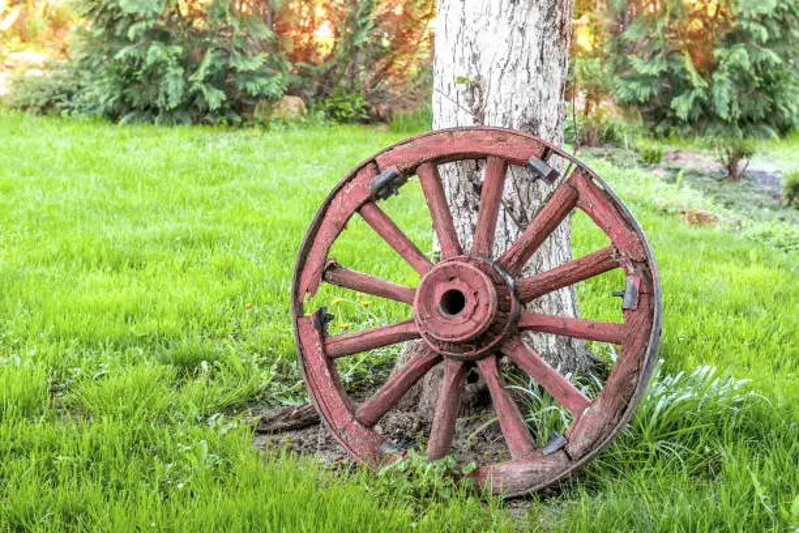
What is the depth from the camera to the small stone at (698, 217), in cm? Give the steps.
Edges: (682, 214), (719, 221)
Real size across the view ≈ 32.2 cm
Apparent size = √((719 - 682)² + (221 - 214)²) = 38 px
Focal length ≈ 810 px
Distance from the camera = focal length × real size / apparent size = 810 × 32.2 / 38 = 686.4 cm
